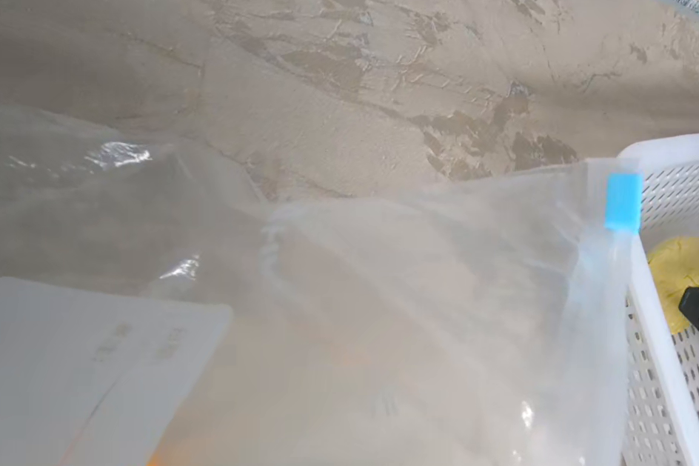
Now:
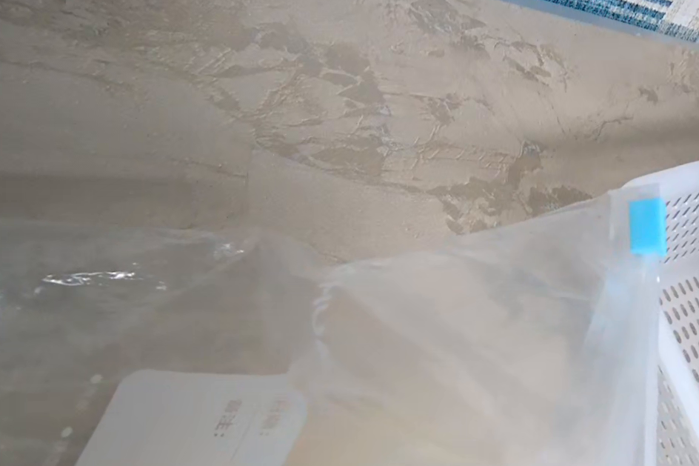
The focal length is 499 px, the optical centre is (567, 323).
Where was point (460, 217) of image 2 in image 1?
[441, 152]
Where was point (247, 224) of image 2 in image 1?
[202, 124]
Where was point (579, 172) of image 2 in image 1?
[565, 123]
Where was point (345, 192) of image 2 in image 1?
[317, 104]
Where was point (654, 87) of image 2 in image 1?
[644, 45]
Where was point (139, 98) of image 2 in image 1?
out of view
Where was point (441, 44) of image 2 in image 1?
out of view
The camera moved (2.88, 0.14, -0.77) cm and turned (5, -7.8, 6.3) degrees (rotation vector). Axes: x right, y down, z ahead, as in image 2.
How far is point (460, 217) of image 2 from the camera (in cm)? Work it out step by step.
Match in image 1: (441, 152)
Lens distortion: small, but non-square pixels can throw off triangulation
Estimated depth ≈ 34.5 cm
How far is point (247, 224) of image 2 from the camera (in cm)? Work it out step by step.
Match in image 1: (202, 124)
Lens distortion: small, but non-square pixels can throw off triangulation
Estimated depth ≈ 28.1 cm
